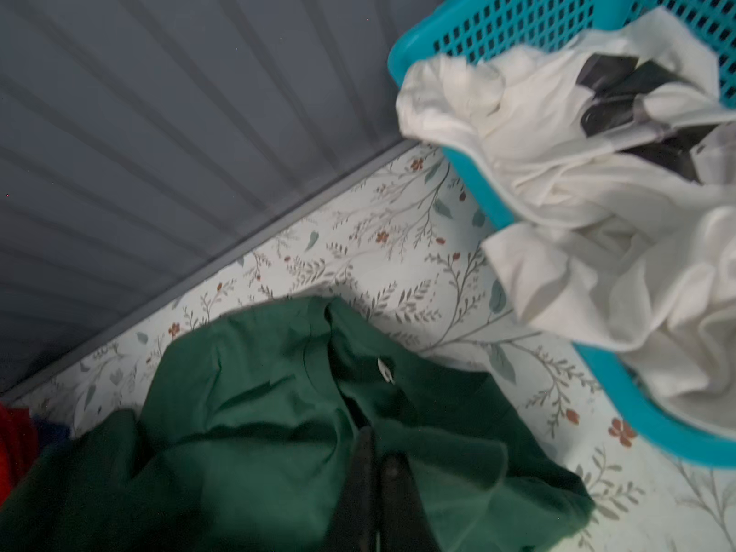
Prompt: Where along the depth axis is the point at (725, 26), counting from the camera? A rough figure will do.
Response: Close to 0.23 m.

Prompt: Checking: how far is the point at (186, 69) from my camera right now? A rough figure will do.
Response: Depth: 0.27 m.

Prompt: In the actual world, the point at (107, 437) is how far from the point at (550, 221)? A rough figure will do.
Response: They're about 0.51 m apart.

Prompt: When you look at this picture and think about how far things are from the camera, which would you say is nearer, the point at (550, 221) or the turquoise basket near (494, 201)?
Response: That would be the turquoise basket near (494, 201).

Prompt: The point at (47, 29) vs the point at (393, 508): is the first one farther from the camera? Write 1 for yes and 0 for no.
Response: 1

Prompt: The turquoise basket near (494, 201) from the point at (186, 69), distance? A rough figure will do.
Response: 0.27 m or so.

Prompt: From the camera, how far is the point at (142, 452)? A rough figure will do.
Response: Around 0.36 m.

